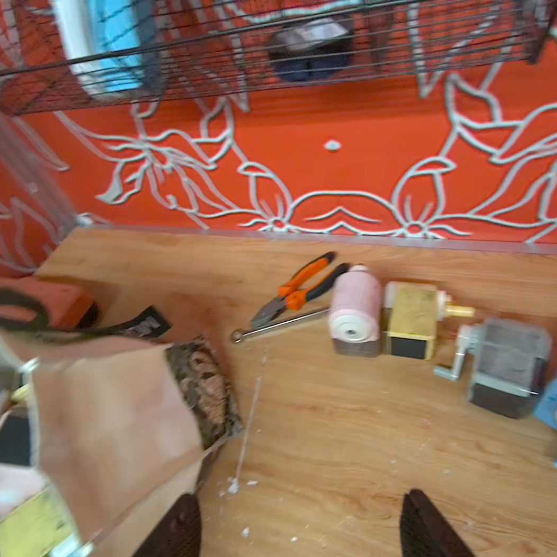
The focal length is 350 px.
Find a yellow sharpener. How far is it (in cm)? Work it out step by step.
Pixel: (416, 304)
Edges: (424, 359), (431, 285)
Size in pixels = sqrt((431 - 424)**2 + (359 - 285)**2) = 74 px
Physical size ~ 8.5 cm
Distance from the camera = focal length * physical size / size in pixels = 350 * 8.5 / 74 = 40.2 cm
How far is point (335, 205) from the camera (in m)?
0.593
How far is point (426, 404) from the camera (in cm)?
39.5
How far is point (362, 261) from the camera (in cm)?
54.6
